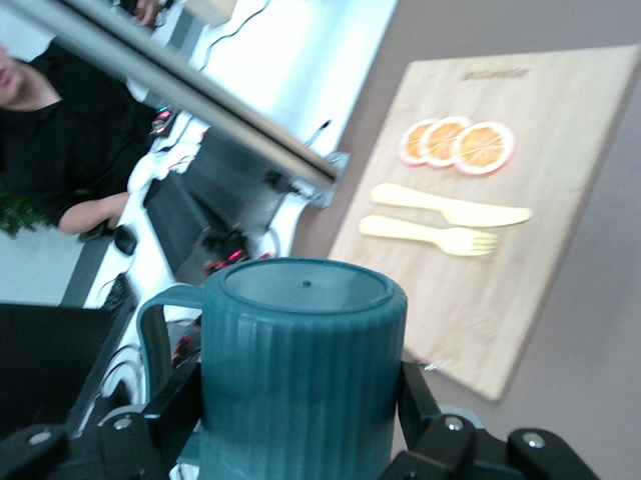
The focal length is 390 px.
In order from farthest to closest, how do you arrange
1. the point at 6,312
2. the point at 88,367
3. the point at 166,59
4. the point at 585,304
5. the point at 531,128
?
1. the point at 88,367
2. the point at 6,312
3. the point at 531,128
4. the point at 166,59
5. the point at 585,304

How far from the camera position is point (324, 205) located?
0.532m

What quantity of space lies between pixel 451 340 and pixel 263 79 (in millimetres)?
631

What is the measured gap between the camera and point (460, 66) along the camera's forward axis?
44.3 cm

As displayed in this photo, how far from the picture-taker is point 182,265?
2.169ft

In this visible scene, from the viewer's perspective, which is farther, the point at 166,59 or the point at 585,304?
the point at 166,59

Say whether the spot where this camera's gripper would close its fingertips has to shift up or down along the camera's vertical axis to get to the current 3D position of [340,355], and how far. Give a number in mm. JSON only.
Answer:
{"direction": "up", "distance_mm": 29}

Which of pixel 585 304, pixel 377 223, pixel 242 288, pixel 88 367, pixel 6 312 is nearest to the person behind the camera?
pixel 242 288

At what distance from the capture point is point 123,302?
0.853m

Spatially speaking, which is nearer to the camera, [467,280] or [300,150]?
[467,280]

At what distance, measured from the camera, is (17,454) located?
9.4 cm

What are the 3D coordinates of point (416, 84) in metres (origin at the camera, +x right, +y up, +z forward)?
(0.114, 0.198, 0.478)

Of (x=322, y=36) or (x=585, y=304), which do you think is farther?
(x=322, y=36)

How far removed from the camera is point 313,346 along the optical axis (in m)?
0.113

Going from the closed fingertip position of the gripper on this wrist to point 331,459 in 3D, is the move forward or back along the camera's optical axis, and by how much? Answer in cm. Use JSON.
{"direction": "back", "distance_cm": 4.3}

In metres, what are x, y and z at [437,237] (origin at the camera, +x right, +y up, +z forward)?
(0.114, 0.007, 0.391)

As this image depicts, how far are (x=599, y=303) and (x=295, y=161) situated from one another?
0.340 meters

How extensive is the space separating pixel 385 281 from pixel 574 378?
0.838 ft

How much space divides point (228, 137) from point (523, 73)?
1.024 feet

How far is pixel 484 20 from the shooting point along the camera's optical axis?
0.458 m

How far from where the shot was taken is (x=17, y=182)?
1329 mm

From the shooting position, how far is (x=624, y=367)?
0.945 ft

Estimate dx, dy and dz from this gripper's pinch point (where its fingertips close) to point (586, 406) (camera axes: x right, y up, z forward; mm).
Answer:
(212, -63, 132)

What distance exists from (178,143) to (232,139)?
0.595 m

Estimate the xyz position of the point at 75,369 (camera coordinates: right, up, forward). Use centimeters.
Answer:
(-42.4, -21.4, 65.7)

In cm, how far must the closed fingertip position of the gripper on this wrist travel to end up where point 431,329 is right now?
24.2

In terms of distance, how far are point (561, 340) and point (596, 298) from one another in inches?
1.72
